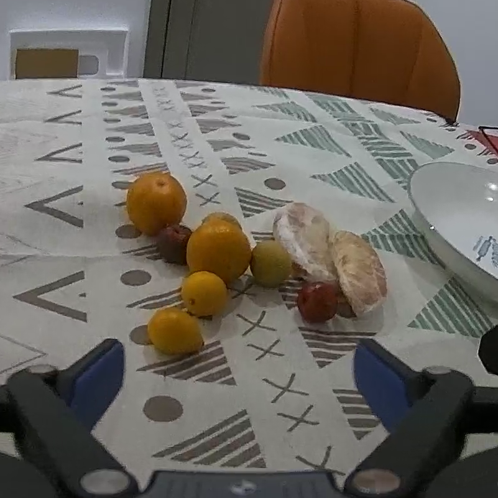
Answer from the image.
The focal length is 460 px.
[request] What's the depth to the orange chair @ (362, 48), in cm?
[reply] 86.4
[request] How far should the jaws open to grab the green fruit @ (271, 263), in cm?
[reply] 2.6
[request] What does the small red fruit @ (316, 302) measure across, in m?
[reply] 0.023
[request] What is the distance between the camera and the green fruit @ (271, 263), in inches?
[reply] 10.8
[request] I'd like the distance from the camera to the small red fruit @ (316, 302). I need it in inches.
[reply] 10.1
